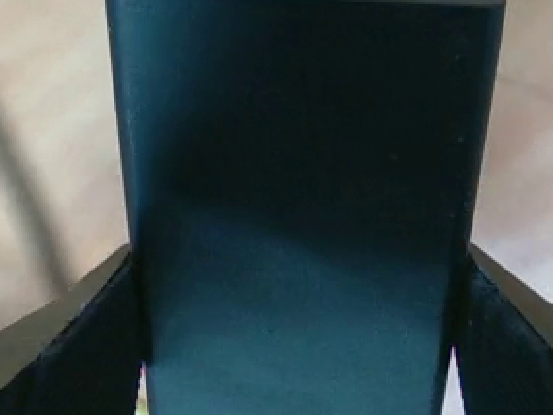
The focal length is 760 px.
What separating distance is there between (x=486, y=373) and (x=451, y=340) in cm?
1.5

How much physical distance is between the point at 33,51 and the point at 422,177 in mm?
196

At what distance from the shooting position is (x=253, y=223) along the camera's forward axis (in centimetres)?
12.7

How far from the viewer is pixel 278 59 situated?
112 mm

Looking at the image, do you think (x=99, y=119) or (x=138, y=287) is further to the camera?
(x=99, y=119)

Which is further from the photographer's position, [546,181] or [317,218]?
[546,181]

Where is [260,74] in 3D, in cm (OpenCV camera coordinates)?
(-0.2, -2.0, 11.4)

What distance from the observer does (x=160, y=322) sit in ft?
0.461

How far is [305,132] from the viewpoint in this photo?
118 mm

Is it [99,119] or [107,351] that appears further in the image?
[99,119]

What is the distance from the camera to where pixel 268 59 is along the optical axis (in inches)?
4.43

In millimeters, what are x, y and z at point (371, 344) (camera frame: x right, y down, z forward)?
(17, 25, 137)

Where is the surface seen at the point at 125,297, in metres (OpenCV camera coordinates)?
(-0.025, 0.015, 0.129)

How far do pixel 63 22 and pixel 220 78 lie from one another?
0.558ft

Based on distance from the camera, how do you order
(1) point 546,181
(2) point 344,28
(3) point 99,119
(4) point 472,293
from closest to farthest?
1. (2) point 344,28
2. (4) point 472,293
3. (1) point 546,181
4. (3) point 99,119

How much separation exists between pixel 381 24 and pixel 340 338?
58mm

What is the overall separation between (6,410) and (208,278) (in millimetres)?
56

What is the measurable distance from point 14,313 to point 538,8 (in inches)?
9.10

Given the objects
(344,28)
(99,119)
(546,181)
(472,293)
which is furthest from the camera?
(99,119)

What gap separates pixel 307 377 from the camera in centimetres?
14.2

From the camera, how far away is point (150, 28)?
0.113 m

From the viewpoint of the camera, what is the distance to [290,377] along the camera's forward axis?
14.3 centimetres

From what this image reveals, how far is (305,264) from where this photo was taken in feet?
0.426
